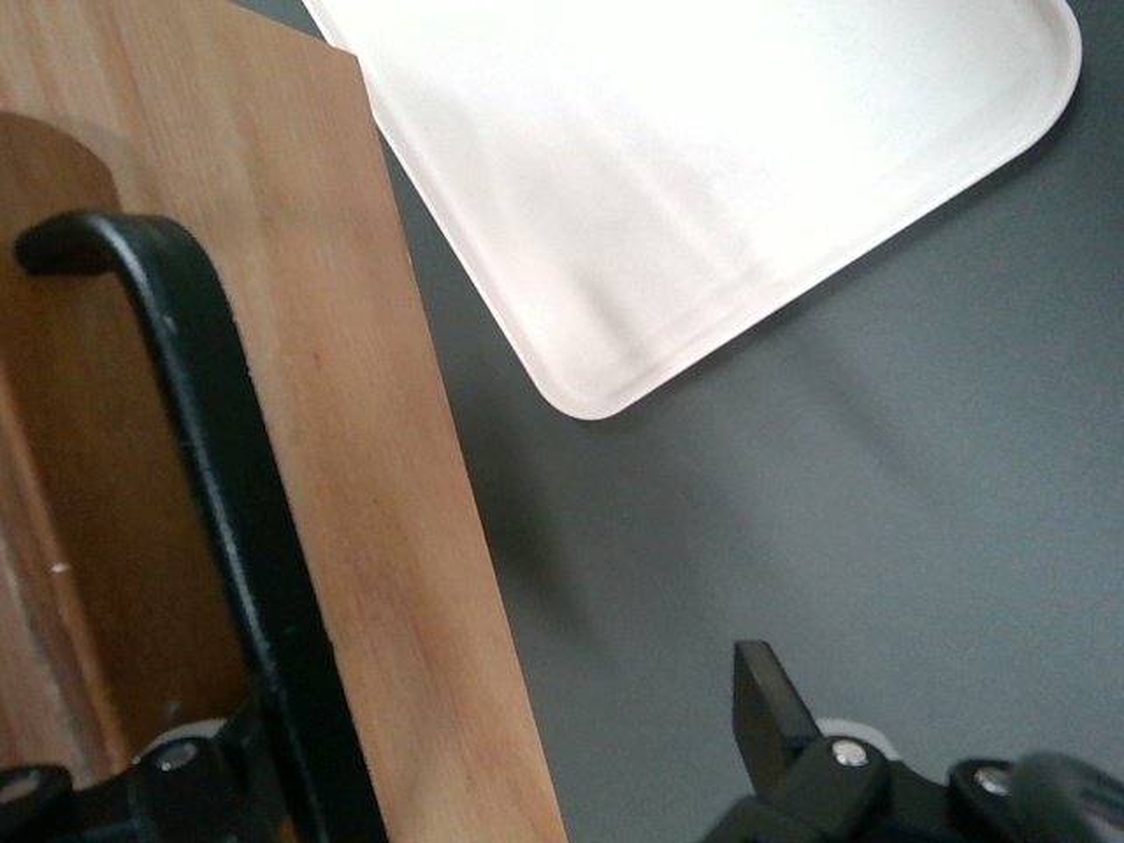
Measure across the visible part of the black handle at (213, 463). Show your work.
Actual span ≈ 10.9 cm
Endpoints: (90, 213), (370, 780)
Apparent span = √((370 − 90)² + (780 − 213)²) = 632 px
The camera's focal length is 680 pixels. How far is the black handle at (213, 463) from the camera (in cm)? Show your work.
Distance = focal length × actual span ÷ apparent span = 680 × 10.9 ÷ 632 = 11.7 cm
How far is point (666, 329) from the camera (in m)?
0.346
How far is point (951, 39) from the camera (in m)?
0.272
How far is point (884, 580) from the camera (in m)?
0.326
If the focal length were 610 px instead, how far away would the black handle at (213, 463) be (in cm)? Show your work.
Distance = focal length × actual span ÷ apparent span = 610 × 10.9 ÷ 632 = 10.5 cm
